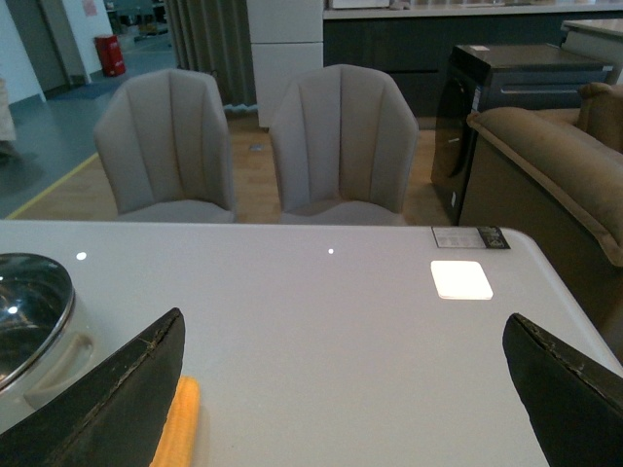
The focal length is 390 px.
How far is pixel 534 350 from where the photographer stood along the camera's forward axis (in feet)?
0.286

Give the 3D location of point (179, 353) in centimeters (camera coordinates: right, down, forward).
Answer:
(-3.3, 2.9, 9.6)

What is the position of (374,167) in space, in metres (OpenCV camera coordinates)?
(0.209, -0.236, 1.300)

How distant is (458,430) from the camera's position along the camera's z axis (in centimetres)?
43.9

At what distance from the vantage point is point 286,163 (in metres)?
1.268

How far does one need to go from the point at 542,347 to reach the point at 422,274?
0.614 metres

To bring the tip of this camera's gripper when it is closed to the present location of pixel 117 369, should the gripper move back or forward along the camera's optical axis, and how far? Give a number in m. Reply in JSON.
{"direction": "back", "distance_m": 0.025}

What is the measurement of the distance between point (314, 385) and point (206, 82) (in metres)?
1.061

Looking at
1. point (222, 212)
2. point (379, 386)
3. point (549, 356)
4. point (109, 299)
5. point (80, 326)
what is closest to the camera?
point (549, 356)

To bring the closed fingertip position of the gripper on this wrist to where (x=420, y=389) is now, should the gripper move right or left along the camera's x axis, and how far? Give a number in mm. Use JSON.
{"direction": "right", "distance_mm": 128}

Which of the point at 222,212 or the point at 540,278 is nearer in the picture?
the point at 540,278

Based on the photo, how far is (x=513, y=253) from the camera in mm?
727

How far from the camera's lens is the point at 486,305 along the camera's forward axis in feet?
2.023

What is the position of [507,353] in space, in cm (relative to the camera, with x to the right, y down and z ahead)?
(5.0, 3.0, 9.9)

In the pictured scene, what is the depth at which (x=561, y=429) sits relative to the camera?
0.263 feet

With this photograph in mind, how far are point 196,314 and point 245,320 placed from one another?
0.264 feet

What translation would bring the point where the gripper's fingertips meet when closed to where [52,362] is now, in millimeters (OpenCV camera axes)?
(-249, 93, 256)

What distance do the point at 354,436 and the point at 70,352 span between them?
31.1cm

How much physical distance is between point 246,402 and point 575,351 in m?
0.443

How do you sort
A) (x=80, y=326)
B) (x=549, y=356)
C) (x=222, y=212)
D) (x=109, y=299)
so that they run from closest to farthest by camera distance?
1. (x=549, y=356)
2. (x=80, y=326)
3. (x=109, y=299)
4. (x=222, y=212)

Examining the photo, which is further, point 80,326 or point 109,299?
point 109,299

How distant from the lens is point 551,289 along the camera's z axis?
0.643m

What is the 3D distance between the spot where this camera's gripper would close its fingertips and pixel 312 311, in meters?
0.515

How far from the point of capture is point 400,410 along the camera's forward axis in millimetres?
461

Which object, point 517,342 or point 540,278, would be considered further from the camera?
point 540,278

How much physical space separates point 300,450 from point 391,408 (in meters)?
0.121

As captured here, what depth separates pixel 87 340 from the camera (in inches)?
15.61
